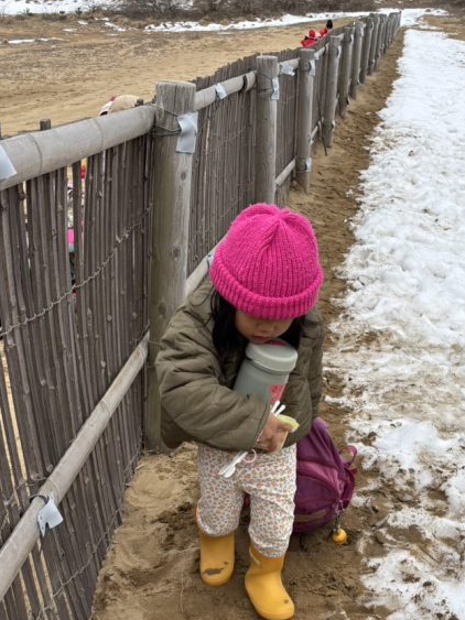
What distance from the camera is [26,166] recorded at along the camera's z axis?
1791mm

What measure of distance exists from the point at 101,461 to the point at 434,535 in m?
1.25

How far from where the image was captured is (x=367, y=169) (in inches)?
338

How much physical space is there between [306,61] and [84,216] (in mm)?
5082

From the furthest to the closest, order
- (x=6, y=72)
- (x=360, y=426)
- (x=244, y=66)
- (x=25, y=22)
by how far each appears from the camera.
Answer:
(x=25, y=22), (x=6, y=72), (x=244, y=66), (x=360, y=426)

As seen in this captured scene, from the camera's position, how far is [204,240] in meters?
4.00

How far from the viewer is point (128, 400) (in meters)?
3.01

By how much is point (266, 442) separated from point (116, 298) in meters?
0.86

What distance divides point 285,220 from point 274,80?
3.36 meters

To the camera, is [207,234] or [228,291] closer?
[228,291]

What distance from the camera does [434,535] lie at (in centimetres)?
274

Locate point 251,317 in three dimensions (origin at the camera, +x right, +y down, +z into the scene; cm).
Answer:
(5, 2, 210)

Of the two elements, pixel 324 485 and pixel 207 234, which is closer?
pixel 324 485

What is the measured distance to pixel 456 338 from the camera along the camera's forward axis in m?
4.42

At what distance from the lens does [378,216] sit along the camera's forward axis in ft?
22.0

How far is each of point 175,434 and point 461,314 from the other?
2912mm

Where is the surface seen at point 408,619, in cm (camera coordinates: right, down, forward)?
(57, 100, 235)

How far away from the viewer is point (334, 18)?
46499 mm

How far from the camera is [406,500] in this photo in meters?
2.96

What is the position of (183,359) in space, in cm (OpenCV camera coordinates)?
(-13, 14, 213)

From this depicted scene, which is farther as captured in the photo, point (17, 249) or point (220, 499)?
point (220, 499)

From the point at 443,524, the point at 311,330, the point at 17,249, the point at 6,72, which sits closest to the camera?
the point at 17,249

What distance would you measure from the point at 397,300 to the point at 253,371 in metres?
3.02
